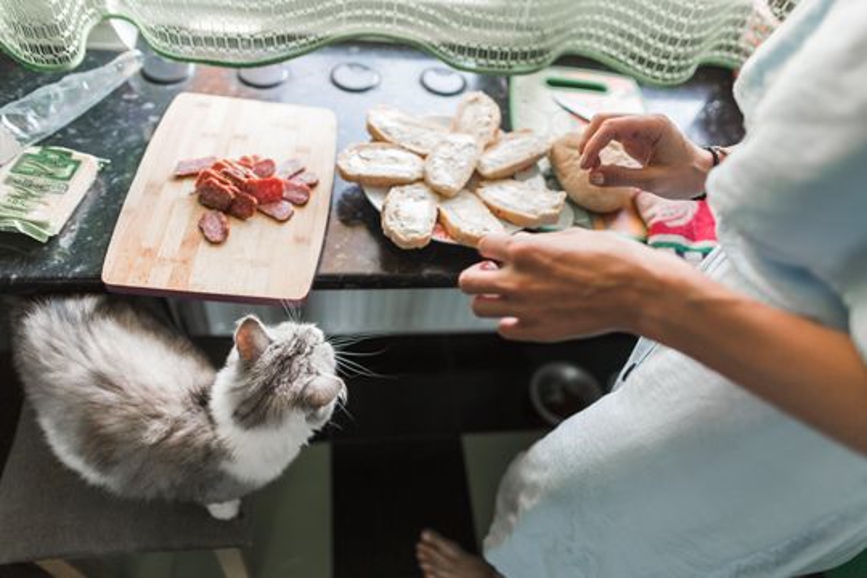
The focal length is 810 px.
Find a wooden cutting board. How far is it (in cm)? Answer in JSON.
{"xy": [177, 212], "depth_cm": 92.5}
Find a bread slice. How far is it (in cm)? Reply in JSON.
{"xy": [379, 164], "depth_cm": 95.7}
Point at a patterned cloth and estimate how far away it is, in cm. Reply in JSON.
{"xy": [678, 225], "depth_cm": 96.2}
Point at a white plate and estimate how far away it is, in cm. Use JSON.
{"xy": [509, 227], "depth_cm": 94.6}
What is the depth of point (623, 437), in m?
0.831
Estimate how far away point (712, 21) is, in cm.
100.6
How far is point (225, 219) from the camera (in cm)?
92.2
